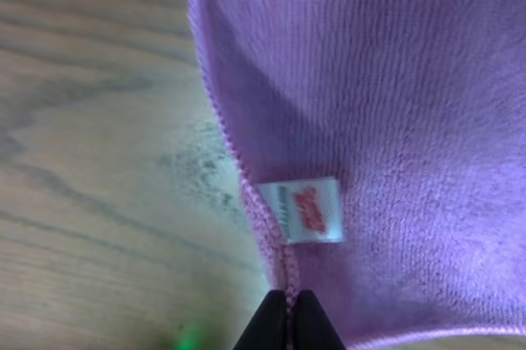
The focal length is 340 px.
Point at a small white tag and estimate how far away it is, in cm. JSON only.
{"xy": [302, 201], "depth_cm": 12.0}
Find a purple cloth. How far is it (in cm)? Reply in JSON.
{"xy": [434, 100], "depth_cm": 10.0}
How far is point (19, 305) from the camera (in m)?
0.20
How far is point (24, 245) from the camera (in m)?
0.17
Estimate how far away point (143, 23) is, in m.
0.11
